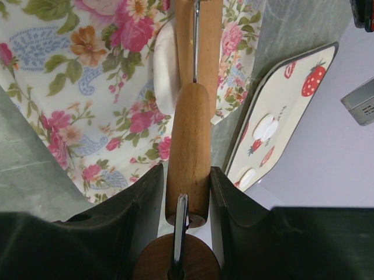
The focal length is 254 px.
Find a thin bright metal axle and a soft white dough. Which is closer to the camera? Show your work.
Thin bright metal axle: pixel (195, 35), depth ~ 16.4 cm
Soft white dough: pixel (163, 64), depth ~ 19.8 cm
Compare the depths: 16.4 < 19.8
Answer: thin bright metal axle
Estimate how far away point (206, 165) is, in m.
0.133
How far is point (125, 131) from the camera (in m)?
0.220
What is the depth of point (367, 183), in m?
0.572
